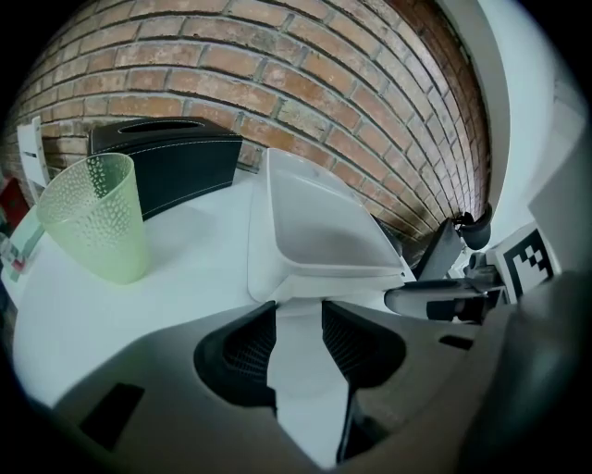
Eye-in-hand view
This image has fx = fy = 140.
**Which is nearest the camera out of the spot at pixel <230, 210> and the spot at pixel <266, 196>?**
The nearer one is the spot at pixel <266, 196>.

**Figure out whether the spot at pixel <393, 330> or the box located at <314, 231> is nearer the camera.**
Closer: the spot at pixel <393, 330>

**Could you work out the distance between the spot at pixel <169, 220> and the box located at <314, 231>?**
roughly 7.1 inches

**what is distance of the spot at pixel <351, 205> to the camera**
Depth: 8.8 inches.

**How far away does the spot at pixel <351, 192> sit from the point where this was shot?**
Roughly 11.0 inches from the viewpoint.

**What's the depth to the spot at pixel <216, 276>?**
It's 5.2 inches away.

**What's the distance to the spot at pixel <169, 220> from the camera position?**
5.5 inches from the camera.

